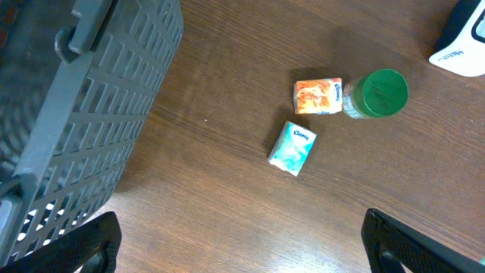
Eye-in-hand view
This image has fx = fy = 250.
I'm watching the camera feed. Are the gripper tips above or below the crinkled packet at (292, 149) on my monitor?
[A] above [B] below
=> B
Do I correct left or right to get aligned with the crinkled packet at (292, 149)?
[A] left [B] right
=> B
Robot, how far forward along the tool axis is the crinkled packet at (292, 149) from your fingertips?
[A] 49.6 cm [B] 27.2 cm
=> B
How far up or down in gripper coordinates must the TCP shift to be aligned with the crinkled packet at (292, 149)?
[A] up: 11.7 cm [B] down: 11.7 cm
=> B
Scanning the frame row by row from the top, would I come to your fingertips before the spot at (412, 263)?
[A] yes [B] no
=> A
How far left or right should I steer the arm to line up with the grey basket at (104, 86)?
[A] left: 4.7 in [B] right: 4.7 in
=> A
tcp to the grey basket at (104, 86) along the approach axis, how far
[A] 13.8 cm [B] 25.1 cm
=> A
